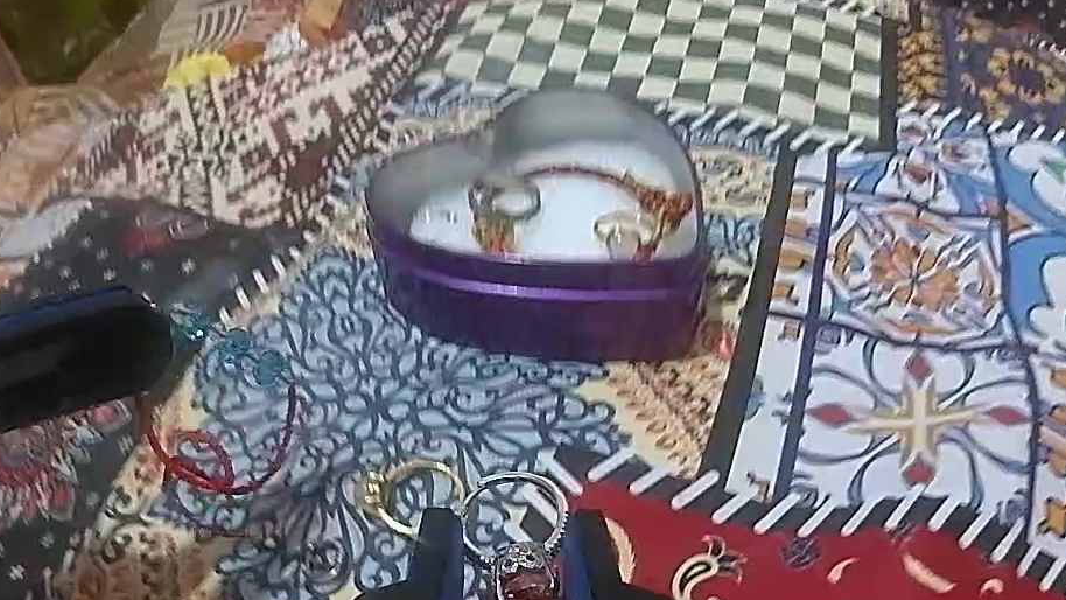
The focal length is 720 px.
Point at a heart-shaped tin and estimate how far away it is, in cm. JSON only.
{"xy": [553, 229], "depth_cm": 20.7}
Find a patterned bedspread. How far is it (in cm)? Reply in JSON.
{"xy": [1000, 440], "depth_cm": 14.5}
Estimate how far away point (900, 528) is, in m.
0.134
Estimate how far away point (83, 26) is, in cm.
133.7
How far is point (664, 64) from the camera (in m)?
0.290
